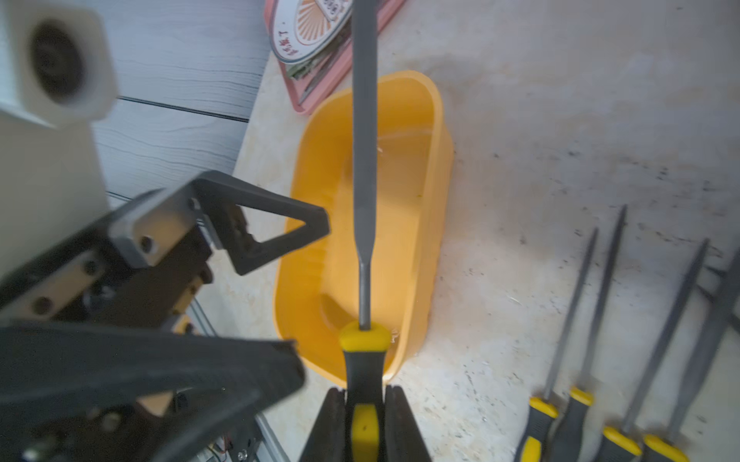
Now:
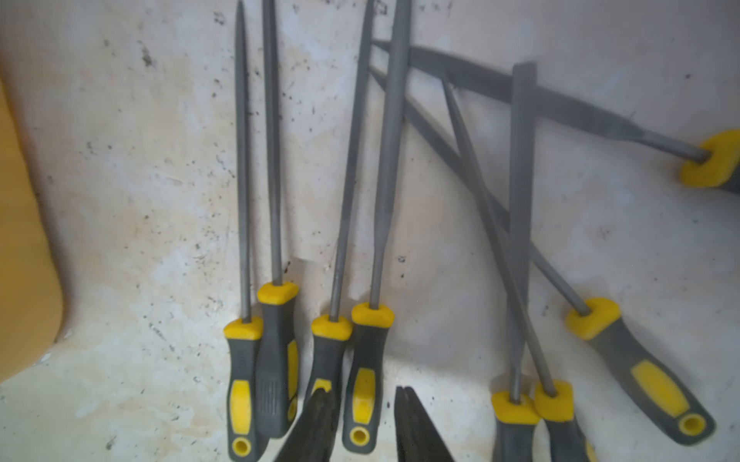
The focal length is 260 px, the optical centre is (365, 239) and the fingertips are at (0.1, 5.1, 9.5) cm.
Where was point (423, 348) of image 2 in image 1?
out of view
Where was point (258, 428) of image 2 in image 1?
out of view
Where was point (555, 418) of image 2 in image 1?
out of view
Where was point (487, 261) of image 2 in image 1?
out of view
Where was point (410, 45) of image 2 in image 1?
out of view
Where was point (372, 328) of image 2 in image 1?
[664, 458]
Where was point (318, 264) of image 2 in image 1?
[612, 388]
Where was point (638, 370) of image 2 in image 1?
out of view
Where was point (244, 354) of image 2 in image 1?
[541, 423]
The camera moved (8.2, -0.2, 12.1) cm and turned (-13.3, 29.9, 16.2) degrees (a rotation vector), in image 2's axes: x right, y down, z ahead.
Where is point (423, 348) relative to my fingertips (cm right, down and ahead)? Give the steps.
Match in image 1: out of view, so can't triangulate
Estimated depth ≈ 11.0 cm
Right of the camera ≈ 2.5 cm
Down from the camera ≈ 4.3 cm
Offset = (right, down, depth) - fingertips = (2.5, 4.3, 11.0) - (0.1, 5.1, 9.5) = (2.4, -0.8, 1.5) cm
Between the fingers? no
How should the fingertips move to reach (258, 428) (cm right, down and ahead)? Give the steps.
Match in image 1: out of view, so can't triangulate
Estimated depth ≈ 10.9 cm
Right of the camera ≈ -4.5 cm
Down from the camera ≈ 7.4 cm
Offset = (right, down, depth) - fingertips = (-4.5, 7.4, 10.9) - (0.1, 5.1, 9.5) = (-4.6, 2.3, 1.4) cm
Between the fingers? no
